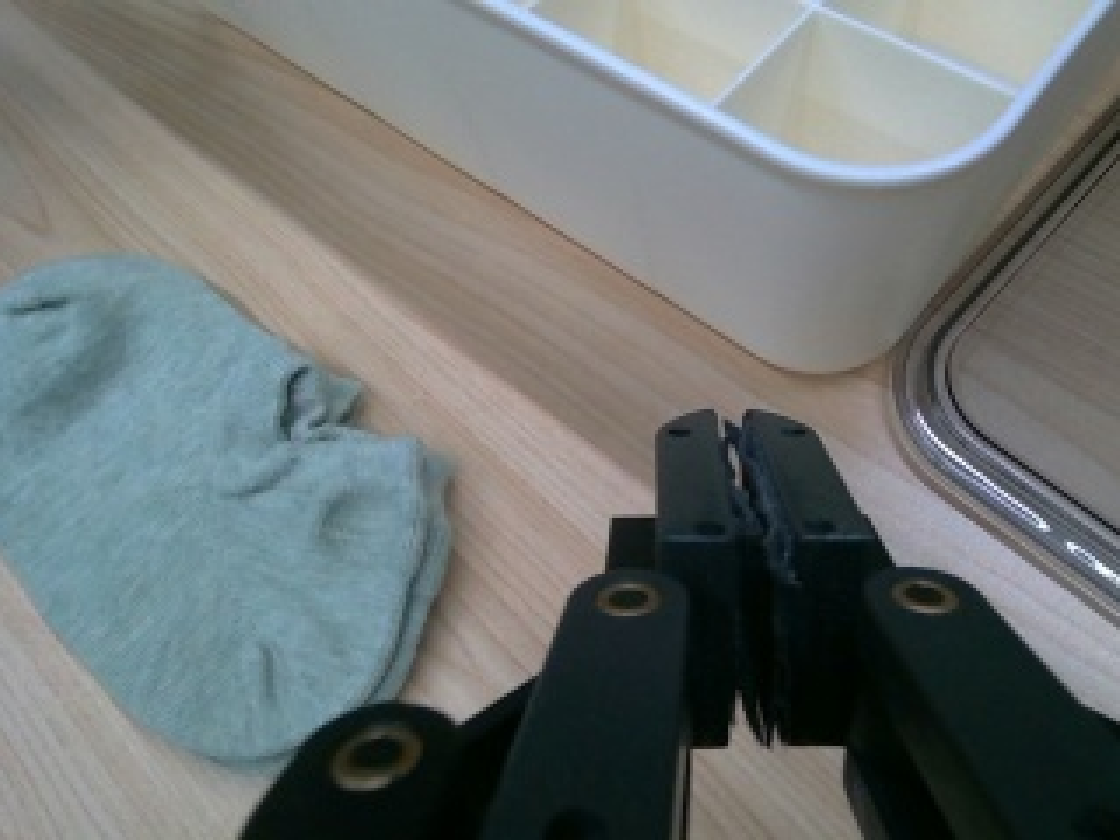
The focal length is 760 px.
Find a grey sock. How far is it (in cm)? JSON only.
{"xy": [215, 526], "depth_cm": 17.6}
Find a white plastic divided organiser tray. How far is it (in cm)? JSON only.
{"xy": [775, 148], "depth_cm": 12.0}
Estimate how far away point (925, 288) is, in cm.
16.2
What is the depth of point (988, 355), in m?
0.186
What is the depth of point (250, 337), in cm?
20.1
